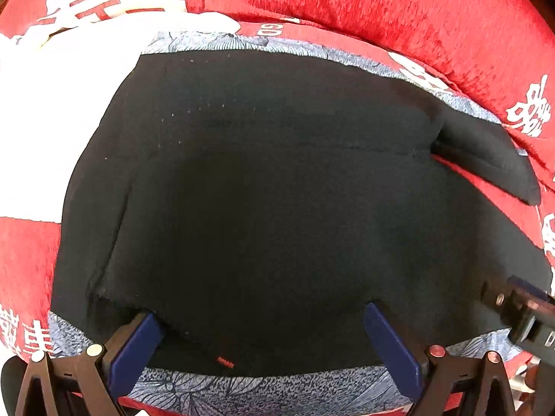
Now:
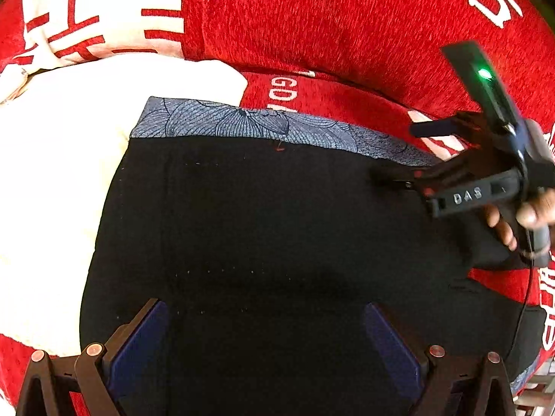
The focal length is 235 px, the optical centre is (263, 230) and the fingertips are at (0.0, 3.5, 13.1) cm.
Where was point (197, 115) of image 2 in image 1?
[195, 38]
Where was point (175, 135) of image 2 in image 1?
[176, 51]
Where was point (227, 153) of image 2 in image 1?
[216, 56]
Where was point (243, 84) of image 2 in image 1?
[236, 27]
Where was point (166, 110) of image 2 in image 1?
[170, 37]
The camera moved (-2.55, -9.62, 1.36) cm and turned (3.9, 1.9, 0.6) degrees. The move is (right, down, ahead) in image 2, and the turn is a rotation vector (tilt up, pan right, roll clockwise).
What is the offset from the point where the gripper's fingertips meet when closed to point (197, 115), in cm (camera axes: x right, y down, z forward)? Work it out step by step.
In image 1: (195, 38)
Lens distortion: too large to triangulate
Depth by eye ≈ 18.4 cm
Right of the camera ≈ -5.9 cm
Down from the camera ≈ -10.2 cm
Offset = (right, down, depth) - fingertips = (-5.9, -10.2, 18.4) - (0.0, 3.5, 13.1) = (-5.9, -13.7, 5.3) cm
Between the fingers? no
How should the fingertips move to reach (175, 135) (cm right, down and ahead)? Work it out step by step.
In image 1: (176, 51)
Lens distortion: too large to triangulate
Depth by eye ≈ 17.5 cm
Right of the camera ≈ -7.4 cm
Down from the camera ≈ -8.0 cm
Offset = (right, down, depth) - fingertips = (-7.4, -8.0, 17.5) - (0.0, 3.5, 13.1) = (-7.4, -11.5, 4.4) cm
Between the fingers? no
